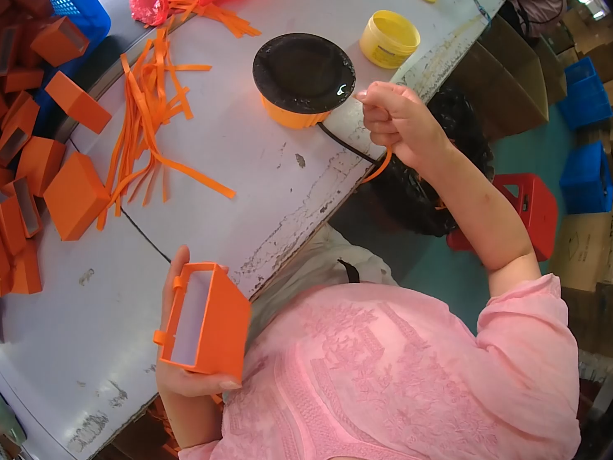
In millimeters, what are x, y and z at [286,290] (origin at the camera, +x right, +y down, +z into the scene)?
(-33, 104, 428)

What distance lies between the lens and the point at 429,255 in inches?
45.49

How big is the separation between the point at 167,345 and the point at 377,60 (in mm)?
447

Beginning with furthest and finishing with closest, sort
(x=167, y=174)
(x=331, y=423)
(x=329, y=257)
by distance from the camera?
(x=329, y=257), (x=167, y=174), (x=331, y=423)

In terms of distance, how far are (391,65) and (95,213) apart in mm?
484

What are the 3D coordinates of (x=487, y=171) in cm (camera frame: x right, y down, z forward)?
(65.1, -20.3, 72.2)

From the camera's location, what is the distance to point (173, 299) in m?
0.191

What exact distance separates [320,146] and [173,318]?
264 mm

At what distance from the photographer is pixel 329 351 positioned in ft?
0.769

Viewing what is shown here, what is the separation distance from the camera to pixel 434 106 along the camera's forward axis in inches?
29.80

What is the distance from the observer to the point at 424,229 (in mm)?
710

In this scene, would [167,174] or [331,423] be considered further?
[167,174]

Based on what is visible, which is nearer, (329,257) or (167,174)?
(167,174)

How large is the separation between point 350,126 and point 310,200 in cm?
12.1

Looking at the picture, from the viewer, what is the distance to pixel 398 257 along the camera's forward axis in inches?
45.63

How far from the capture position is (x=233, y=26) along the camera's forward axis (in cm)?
30.0

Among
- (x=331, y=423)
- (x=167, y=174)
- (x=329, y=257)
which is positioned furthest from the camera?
(x=329, y=257)

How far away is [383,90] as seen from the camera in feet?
0.744

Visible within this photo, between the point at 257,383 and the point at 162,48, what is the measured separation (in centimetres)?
49.1

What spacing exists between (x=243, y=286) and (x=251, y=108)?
23.5cm

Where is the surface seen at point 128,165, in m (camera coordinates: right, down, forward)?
(-0.239, -0.089, 0.276)

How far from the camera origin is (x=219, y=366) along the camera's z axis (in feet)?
0.602
